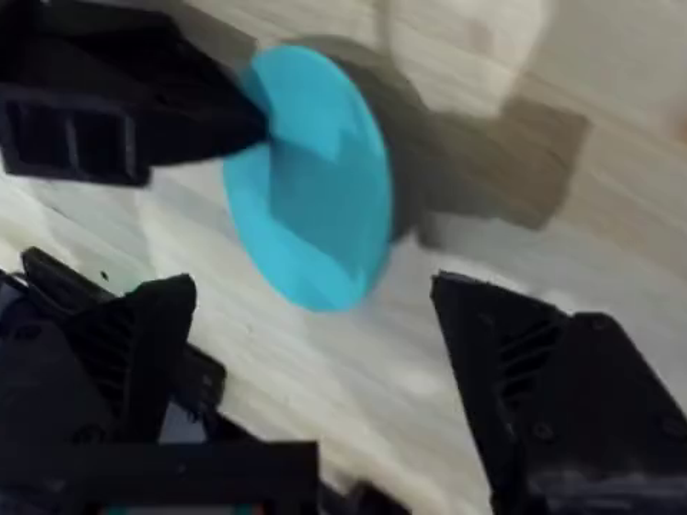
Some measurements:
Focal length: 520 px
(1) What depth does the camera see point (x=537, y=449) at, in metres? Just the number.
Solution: 0.109
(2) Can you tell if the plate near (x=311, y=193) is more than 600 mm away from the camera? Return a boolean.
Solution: false
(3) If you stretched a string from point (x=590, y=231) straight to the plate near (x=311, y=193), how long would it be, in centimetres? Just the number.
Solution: 11.5
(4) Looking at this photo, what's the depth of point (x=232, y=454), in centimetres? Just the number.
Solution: 9.8
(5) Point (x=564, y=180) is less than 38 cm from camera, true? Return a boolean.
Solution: true
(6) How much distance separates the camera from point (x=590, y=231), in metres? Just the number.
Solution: 0.215
